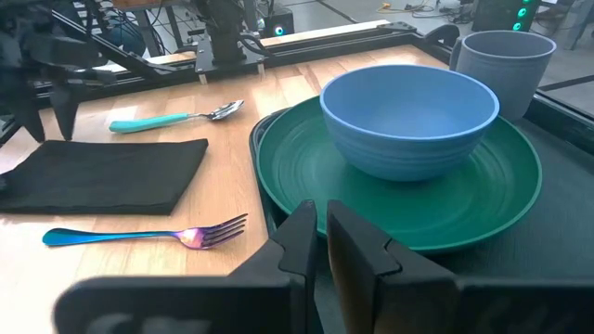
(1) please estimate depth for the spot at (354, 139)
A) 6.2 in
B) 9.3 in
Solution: B
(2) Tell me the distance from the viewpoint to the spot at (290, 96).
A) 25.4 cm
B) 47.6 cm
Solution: B
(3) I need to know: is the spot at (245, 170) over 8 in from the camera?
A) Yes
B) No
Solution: A
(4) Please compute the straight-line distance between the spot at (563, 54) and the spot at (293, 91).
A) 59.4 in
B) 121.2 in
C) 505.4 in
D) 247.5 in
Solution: B
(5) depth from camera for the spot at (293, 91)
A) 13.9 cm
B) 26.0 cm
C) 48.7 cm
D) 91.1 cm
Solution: C
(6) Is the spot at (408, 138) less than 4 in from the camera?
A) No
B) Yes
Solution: A
